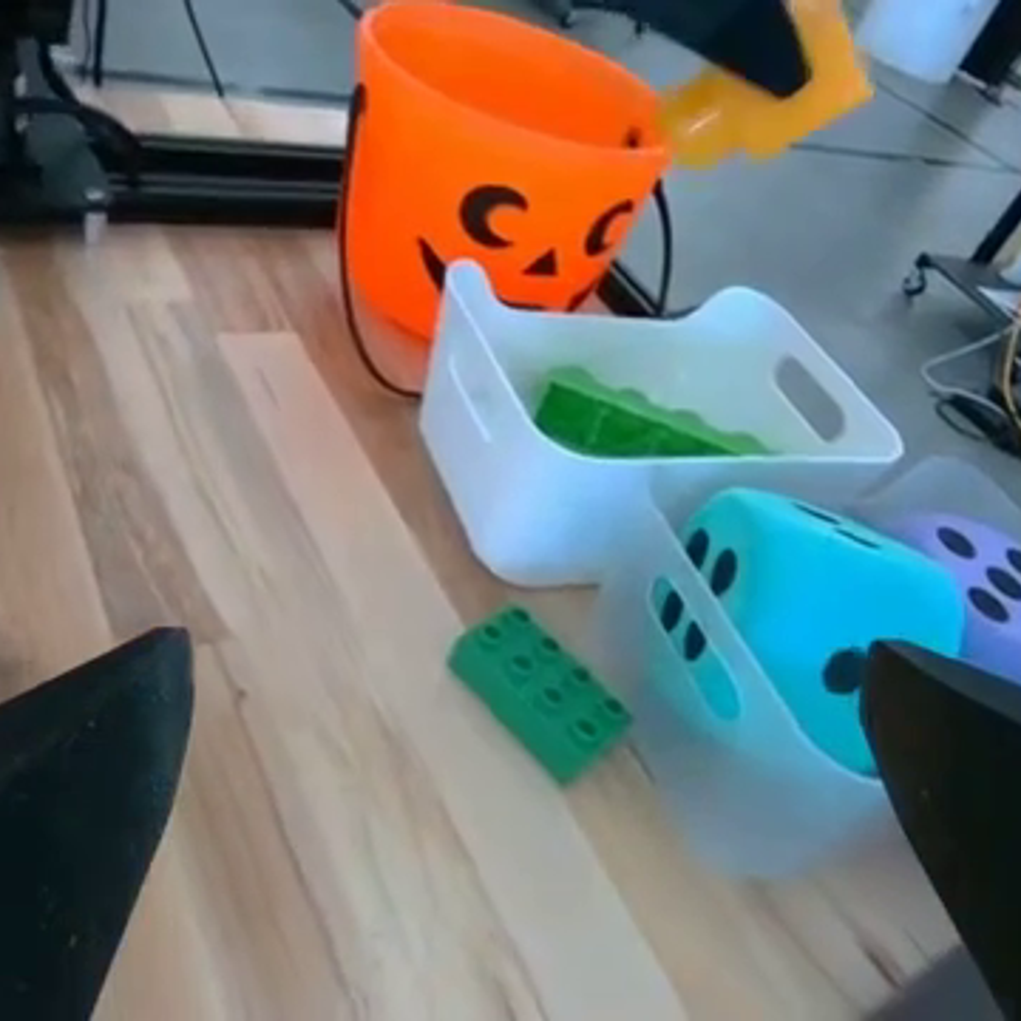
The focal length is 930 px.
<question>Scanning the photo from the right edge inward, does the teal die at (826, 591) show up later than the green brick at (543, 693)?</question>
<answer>no</answer>
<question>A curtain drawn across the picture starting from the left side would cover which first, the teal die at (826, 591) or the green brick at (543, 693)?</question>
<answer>the green brick</answer>
